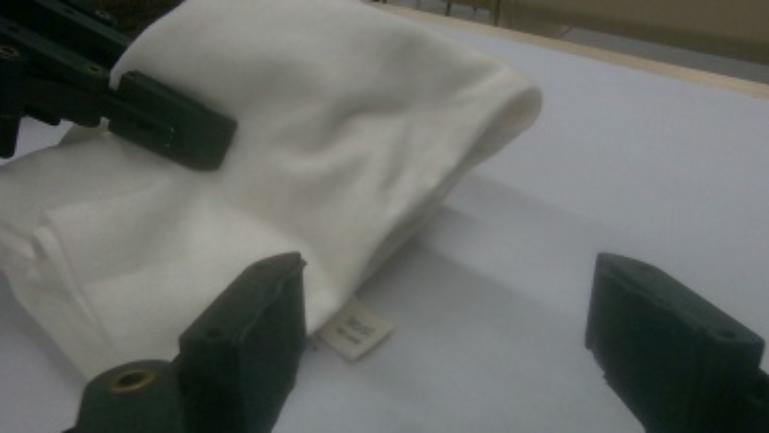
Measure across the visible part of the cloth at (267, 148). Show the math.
Physical size ≈ 18.2 cm
Edges: (50, 333), (413, 25)
Size in pixels = √((413 - 50)² + (333 - 25)²) = 476 px
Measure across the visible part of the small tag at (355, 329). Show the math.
Physical size ≈ 2.2 cm
Edges: (337, 348), (374, 312)
Size in pixels = √((374 - 337)² + (348 - 312)²) = 52 px
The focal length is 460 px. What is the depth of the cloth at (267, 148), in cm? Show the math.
Depth = focal length × physical size / size in pixels = 460 × 18.2 / 476 = 17.6 cm
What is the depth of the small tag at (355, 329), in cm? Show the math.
Depth = focal length × physical size / size in pixels = 460 × 2.2 / 52 = 19.5 cm
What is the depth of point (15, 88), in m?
0.158
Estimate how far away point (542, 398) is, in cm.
16.0
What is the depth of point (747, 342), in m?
0.065
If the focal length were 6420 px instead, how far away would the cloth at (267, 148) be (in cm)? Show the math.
Depth = focal length × physical size / size in pixels = 6420 × 18.2 / 476 = 245.5 cm
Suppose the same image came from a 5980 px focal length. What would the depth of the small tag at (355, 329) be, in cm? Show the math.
Depth = focal length × physical size / size in pixels = 5980 × 2.2 / 52 = 253.0 cm
